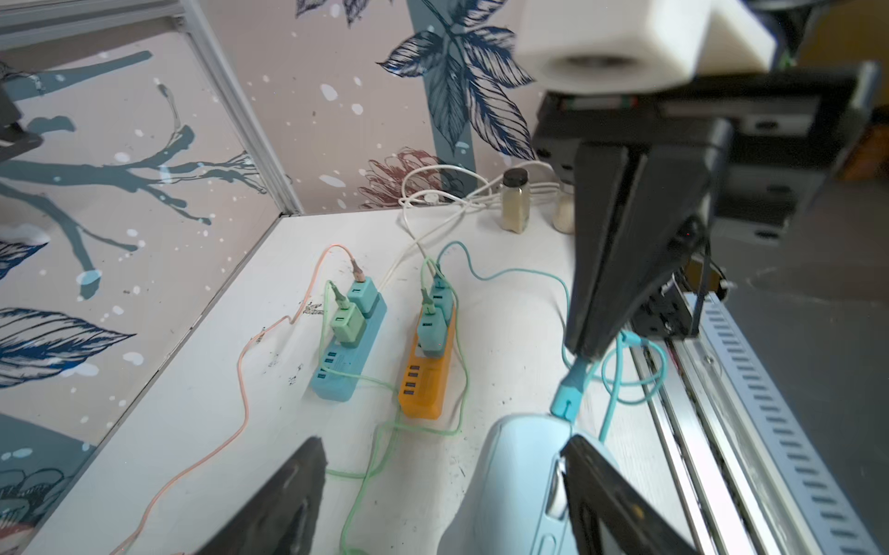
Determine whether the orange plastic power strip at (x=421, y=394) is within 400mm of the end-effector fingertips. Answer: yes
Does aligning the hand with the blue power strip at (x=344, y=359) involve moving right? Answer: no
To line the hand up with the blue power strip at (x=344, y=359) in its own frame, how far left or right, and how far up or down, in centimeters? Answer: left 13.4cm and down 20.4cm
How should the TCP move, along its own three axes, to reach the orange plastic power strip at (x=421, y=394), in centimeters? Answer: left 2.5cm, down 20.3cm and forward 20.9cm
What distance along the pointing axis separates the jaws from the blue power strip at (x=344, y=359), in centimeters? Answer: 26.7cm
